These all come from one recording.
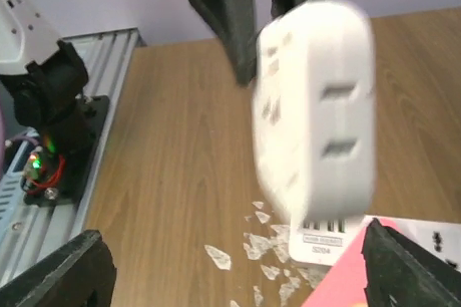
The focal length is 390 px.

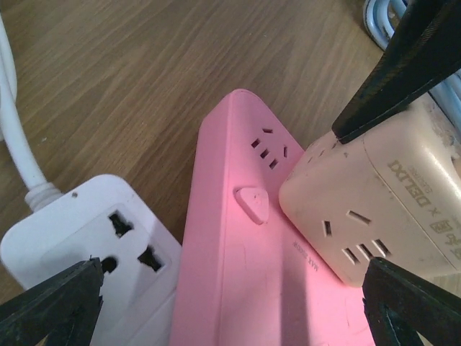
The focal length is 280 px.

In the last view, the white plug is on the right.
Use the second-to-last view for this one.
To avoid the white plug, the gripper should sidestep left.
